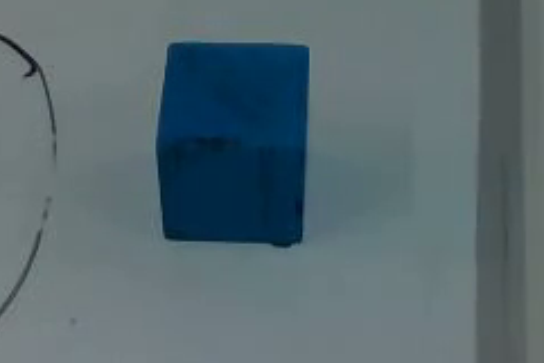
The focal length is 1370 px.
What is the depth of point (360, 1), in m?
0.569
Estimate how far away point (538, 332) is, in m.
0.459
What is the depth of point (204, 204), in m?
0.470
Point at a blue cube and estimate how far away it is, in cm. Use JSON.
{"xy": [235, 100], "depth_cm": 45.9}
